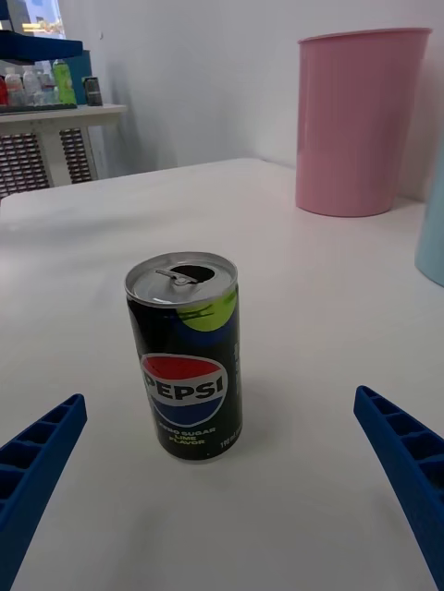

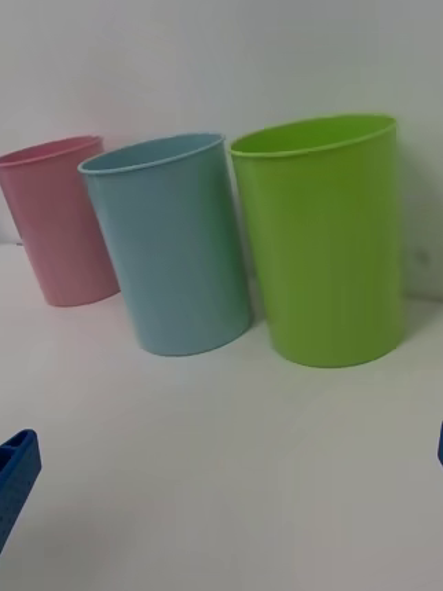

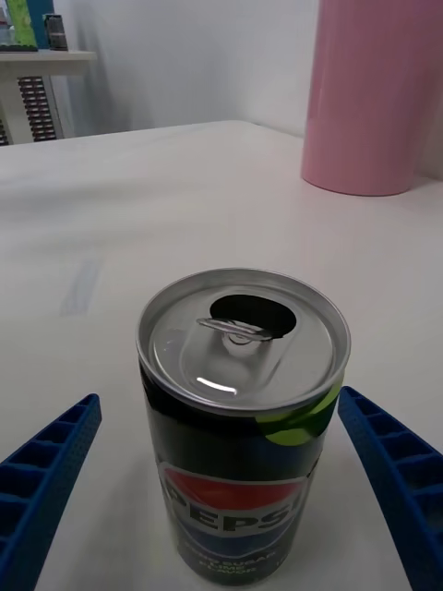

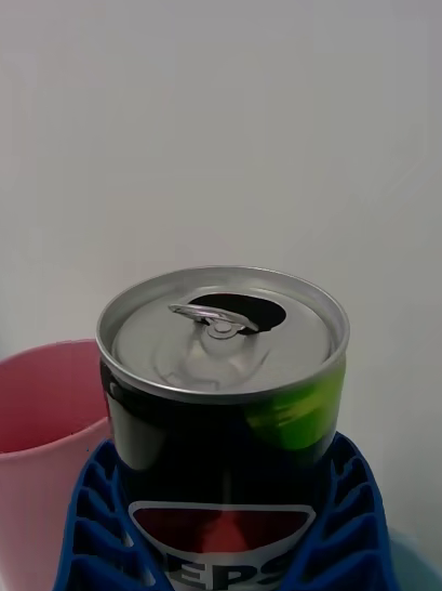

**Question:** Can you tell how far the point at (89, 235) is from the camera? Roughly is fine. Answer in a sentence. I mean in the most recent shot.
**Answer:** Looking through the camera, the point at (89, 235) is about 43 centimeters away.

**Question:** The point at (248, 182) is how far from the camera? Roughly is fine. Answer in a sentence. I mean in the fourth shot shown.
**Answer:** The camera is separated from the point at (248, 182) by 27 centimeters.

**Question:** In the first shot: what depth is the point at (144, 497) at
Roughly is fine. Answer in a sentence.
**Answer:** From where the picture was taken, the point at (144, 497) is about 18 centimeters away.

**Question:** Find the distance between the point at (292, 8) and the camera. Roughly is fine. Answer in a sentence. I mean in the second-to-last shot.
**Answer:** From the lens, the point at (292, 8) is about 64 centimeters away.

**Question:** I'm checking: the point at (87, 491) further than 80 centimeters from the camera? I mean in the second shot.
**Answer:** no

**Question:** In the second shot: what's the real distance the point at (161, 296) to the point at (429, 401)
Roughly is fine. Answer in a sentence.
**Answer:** The real-world distance between the point at (161, 296) and the point at (429, 401) is approximately 29 centimeters.

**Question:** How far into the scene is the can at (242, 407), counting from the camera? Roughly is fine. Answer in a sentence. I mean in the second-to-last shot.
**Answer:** The z-distance from the camera to the can at (242, 407) is 7 centimeters.

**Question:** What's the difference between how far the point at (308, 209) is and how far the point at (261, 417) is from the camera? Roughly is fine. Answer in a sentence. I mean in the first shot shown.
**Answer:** Depth-wise, the point at (308, 209) exceeds the point at (261, 417) by 33 centimeters.

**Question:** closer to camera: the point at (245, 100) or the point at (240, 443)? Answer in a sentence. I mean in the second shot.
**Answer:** Of the point at (245, 100) and the point at (240, 443), the camera is closer to the point at (240, 443).

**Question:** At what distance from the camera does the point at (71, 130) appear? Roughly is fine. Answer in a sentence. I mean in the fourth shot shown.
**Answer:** In camera coordinates, the point at (71, 130) has a depth of 39 centimeters.

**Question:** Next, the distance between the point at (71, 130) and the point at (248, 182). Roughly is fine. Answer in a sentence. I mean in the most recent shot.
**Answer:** The real-world distance between the point at (71, 130) and the point at (248, 182) is approximately 21 centimeters.

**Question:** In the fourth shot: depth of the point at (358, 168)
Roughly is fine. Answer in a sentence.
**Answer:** The photo places the point at (358, 168) at a depth of 23 centimeters.

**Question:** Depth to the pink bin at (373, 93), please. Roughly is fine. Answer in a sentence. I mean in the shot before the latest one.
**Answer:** The photo places the pink bin at (373, 93) at a depth of 39 centimeters.

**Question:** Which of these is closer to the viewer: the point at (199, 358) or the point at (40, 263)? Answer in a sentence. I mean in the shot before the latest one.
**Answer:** Comparing the point at (199, 358) with the point at (40, 263), the nearer to the camera is the point at (199, 358).

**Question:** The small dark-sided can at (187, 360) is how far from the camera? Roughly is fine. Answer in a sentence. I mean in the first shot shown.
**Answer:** Looking through the camera, the small dark-sided can at (187, 360) is about 16 centimeters away.

